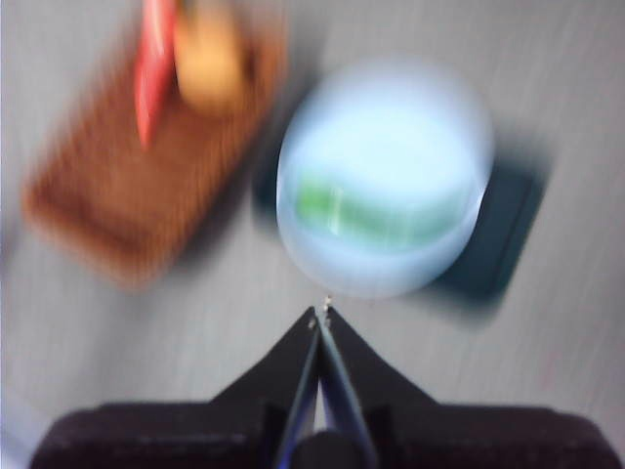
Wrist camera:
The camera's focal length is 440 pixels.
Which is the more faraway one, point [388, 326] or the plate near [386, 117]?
The plate near [386, 117]

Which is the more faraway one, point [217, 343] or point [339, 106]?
Point [339, 106]

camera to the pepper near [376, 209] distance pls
44.0 centimetres

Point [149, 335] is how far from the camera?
44.6 centimetres

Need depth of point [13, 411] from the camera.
44.2 centimetres

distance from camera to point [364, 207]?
44.3 centimetres

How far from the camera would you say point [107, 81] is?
48.2 centimetres

